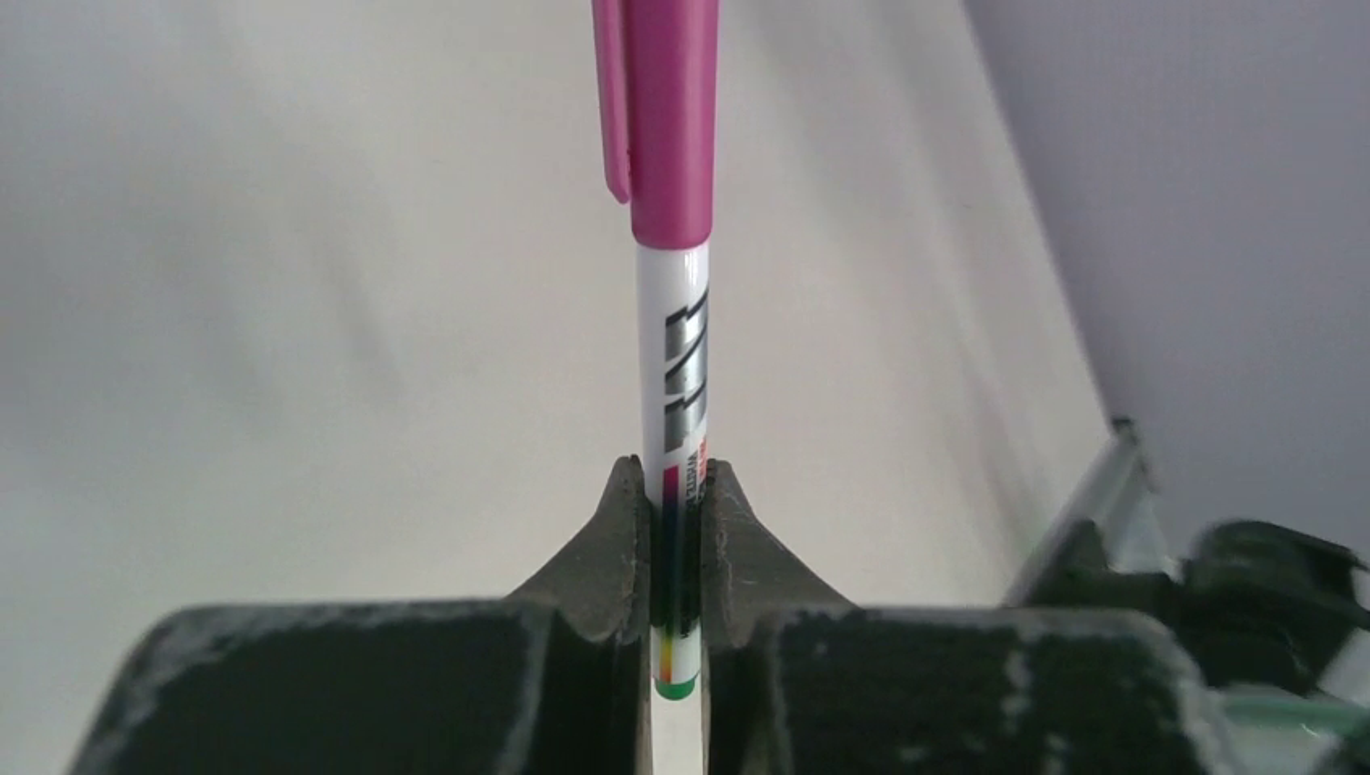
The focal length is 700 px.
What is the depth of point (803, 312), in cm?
35.2
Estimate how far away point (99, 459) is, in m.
0.15
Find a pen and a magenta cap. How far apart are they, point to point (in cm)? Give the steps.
Pen: pixel (640, 168), depth: about 8.5 cm
Magenta cap: pixel (672, 226), depth: about 8.9 cm
Gap across the image: about 0.7 cm
Depth gap = 8.9 - 8.5 = 0.4 cm
Total distance = sqrt(gap across the image^2 + depth gap^2) = sqrt(0.7^2 + 0.4^2) = 0.8 cm
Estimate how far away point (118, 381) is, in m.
0.16
